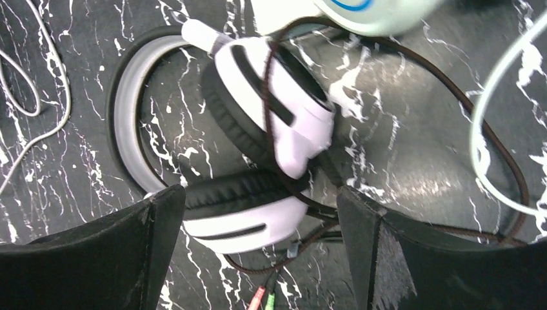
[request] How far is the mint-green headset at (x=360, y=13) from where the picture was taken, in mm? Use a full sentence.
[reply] The distance between the lens and the mint-green headset at (x=360, y=13) is 148 millimeters.
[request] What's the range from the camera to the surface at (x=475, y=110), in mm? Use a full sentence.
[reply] From where the picture was taken, the surface at (x=475, y=110) is about 207 millimeters away.
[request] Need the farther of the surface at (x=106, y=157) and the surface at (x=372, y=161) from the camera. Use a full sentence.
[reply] Of the surface at (x=106, y=157) and the surface at (x=372, y=161), the one sitting further away is the surface at (x=106, y=157).
